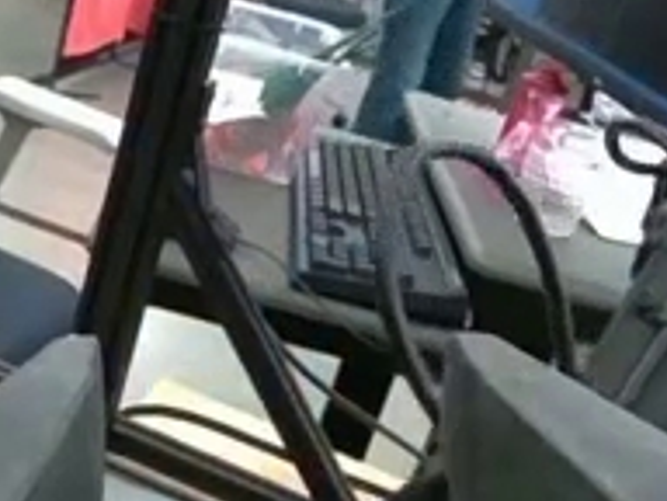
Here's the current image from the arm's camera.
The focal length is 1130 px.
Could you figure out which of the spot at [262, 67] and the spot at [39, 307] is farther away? spot at [39, 307]
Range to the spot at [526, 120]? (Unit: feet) 4.0
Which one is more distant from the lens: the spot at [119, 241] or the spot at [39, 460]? spot at [119, 241]
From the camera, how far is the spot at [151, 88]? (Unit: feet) 2.2
